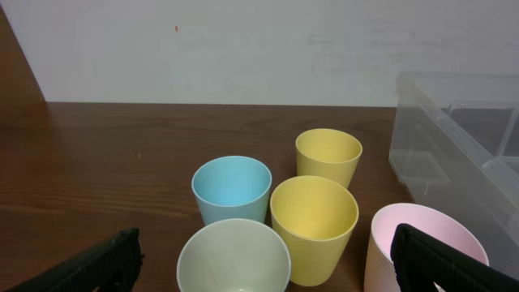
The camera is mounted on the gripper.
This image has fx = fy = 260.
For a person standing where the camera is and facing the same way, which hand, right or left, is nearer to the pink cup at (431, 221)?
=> right
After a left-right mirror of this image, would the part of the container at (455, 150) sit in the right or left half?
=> left
